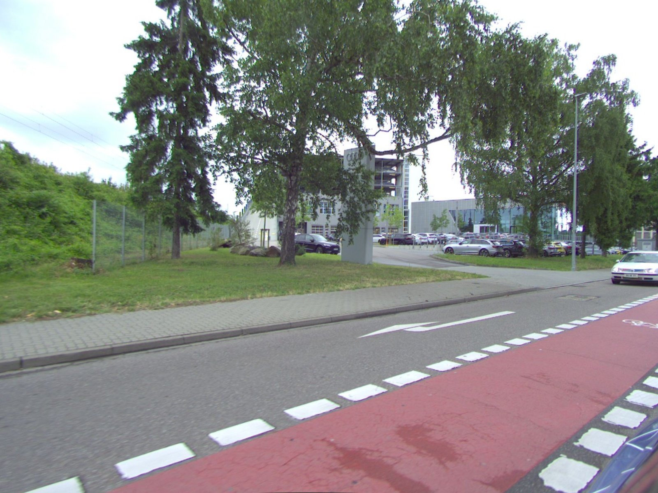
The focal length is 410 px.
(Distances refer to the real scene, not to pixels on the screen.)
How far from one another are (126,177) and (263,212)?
32.8 feet

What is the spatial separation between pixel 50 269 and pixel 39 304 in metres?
4.85

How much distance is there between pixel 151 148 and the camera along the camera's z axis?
644 inches

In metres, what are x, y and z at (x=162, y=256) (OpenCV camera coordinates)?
(-7.67, 0.46, 18.44)

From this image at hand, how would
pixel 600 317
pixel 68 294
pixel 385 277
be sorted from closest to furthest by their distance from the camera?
pixel 68 294
pixel 600 317
pixel 385 277

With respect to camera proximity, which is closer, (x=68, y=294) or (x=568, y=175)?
(x=68, y=294)

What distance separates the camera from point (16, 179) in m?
21.6

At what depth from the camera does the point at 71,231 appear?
2089 cm

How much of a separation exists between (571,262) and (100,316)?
2853 cm

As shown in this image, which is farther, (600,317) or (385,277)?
(385,277)

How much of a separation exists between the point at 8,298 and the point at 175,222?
984 cm

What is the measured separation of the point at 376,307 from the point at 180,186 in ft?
40.5

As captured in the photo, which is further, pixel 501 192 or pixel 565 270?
pixel 501 192

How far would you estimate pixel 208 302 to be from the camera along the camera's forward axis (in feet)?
28.9

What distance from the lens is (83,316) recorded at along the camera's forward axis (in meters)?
6.87

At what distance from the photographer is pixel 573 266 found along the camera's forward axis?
25719mm

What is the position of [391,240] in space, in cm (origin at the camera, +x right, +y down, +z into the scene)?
(744, -71, 4943)

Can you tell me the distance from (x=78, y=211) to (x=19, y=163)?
20.8ft

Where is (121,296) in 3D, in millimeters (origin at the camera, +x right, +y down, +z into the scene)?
(-4448, 1037, 8554)

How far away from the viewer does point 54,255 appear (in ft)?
48.6

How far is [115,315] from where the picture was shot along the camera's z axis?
23.3 feet

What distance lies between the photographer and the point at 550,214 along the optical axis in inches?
1171

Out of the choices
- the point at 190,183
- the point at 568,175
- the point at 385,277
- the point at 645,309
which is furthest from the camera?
the point at 568,175
